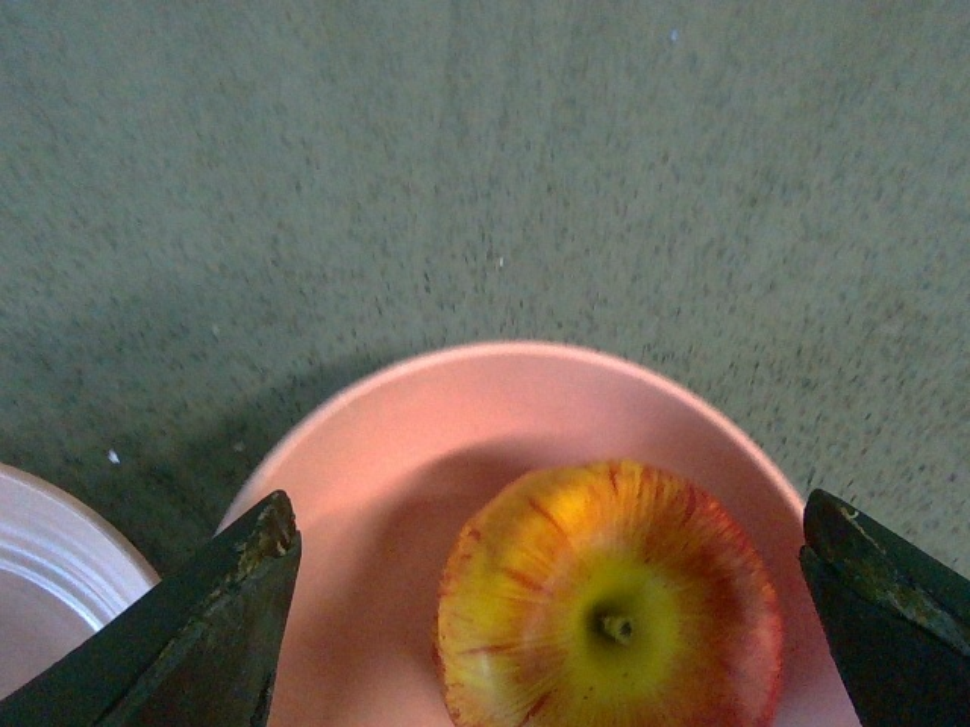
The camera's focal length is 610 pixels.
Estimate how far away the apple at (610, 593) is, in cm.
11.8
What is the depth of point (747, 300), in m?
0.24
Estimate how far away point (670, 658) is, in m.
0.11
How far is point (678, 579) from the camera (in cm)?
11.4
